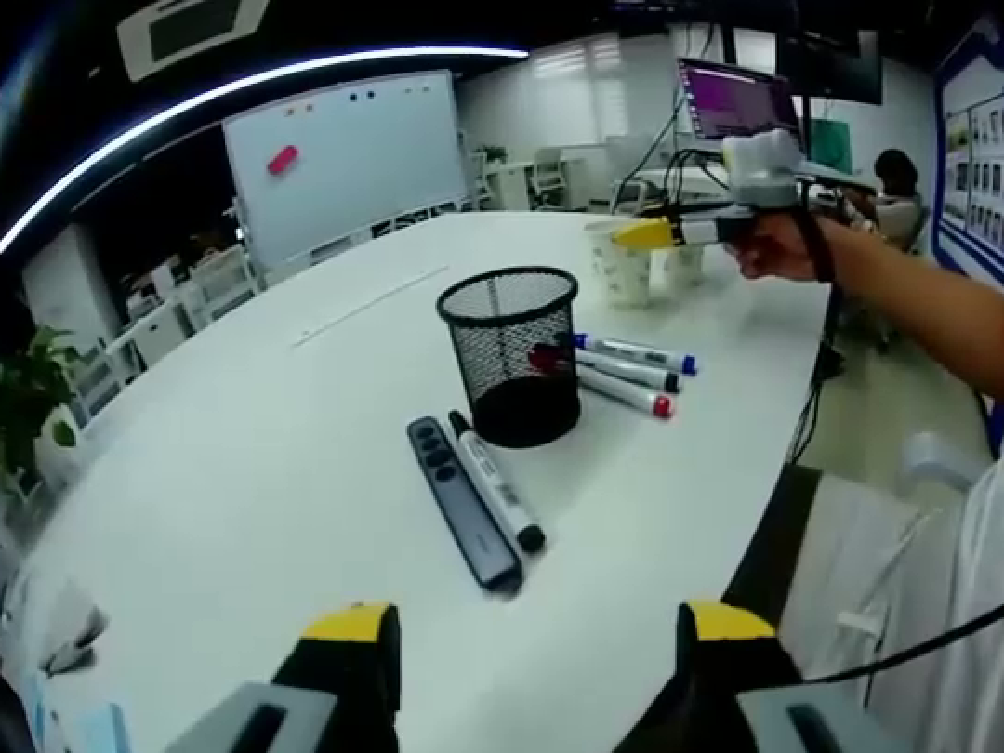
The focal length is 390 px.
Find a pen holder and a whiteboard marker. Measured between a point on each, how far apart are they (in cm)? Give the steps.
Pen holder: at (519, 402), depth ≈ 24.5 cm
Whiteboard marker: at (495, 491), depth ≈ 22.1 cm
Gap across the image ≈ 5.4 cm
Depth gap = 24.5 - 22.1 = 2.4 cm
Straight-line distance = √(gap across the image² + depth gap²) = √(5.4² + 2.4²) = 5.9 cm
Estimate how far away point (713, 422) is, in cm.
26.1
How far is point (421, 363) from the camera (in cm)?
38.3
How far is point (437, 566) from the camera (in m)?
0.203
